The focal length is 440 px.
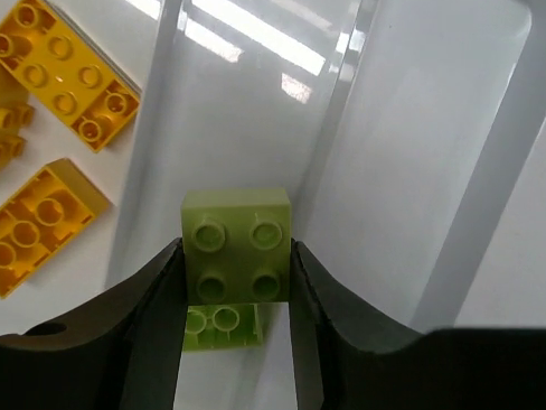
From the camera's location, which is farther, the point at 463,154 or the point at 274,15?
the point at 463,154

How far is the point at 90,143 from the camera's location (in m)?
0.188

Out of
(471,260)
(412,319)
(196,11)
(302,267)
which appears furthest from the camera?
(412,319)

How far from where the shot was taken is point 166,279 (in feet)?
0.373

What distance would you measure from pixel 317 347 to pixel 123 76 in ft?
0.508

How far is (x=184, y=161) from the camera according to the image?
21.2 cm

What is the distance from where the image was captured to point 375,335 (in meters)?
0.073

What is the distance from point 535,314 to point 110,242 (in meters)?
0.235

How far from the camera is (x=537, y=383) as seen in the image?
0.032m

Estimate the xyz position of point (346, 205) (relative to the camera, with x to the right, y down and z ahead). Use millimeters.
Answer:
(37, 0, 222)

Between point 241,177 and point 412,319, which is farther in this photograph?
point 412,319

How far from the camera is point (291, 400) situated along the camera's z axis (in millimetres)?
253

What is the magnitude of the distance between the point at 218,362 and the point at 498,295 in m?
0.158

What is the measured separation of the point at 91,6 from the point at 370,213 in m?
0.163

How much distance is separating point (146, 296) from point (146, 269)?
19 millimetres

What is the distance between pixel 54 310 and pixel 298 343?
15.8cm

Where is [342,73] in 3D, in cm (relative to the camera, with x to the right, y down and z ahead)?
(3.2, -6.1, 20.4)

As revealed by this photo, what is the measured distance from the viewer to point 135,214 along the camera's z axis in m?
0.218

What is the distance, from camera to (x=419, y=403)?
1.85 inches

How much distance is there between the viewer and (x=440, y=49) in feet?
0.667

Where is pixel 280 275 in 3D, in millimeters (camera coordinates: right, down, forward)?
(2, 21, 133)

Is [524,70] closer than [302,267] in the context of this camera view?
No

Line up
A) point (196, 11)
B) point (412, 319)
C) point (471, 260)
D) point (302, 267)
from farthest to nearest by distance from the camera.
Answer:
point (412, 319) > point (471, 260) > point (196, 11) > point (302, 267)
